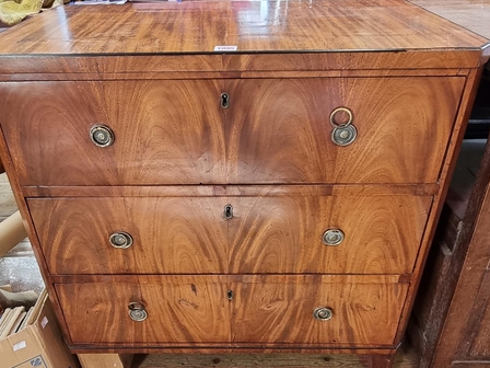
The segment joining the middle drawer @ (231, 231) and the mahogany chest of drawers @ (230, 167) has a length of 14 centimetres.
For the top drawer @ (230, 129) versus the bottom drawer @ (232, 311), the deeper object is the bottom drawer.
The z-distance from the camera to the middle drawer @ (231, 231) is 121 centimetres.
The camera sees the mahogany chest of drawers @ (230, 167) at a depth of 114 centimetres.
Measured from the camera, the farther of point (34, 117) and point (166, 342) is point (166, 342).
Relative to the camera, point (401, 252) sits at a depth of 123 centimetres.
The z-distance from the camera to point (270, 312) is 132 centimetres.
